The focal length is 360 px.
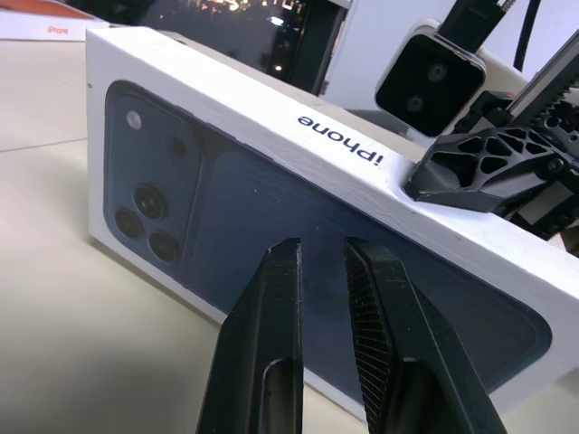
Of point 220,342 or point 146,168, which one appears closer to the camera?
point 220,342

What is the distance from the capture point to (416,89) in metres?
0.180

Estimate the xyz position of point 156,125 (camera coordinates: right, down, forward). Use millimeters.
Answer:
(-50, -35, 131)

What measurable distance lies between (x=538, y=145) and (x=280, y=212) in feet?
0.303

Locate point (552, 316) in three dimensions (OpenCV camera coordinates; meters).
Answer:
(0.076, 0.028, 0.102)

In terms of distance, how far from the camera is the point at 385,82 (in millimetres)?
187

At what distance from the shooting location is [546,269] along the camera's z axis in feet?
0.332

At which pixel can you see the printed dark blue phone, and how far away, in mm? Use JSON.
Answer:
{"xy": [227, 208], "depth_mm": 133}

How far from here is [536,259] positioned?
4.05 inches

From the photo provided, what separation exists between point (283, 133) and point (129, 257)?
0.109m

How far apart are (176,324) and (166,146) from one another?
0.081 metres

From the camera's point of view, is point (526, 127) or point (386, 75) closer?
point (526, 127)

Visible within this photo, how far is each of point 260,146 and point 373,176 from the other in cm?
3.8

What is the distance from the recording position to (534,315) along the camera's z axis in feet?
0.339

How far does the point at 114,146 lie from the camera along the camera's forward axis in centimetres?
14.5

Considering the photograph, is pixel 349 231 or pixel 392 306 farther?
pixel 349 231

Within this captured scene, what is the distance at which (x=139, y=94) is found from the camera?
0.127 meters

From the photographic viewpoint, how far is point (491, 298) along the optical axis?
106 millimetres
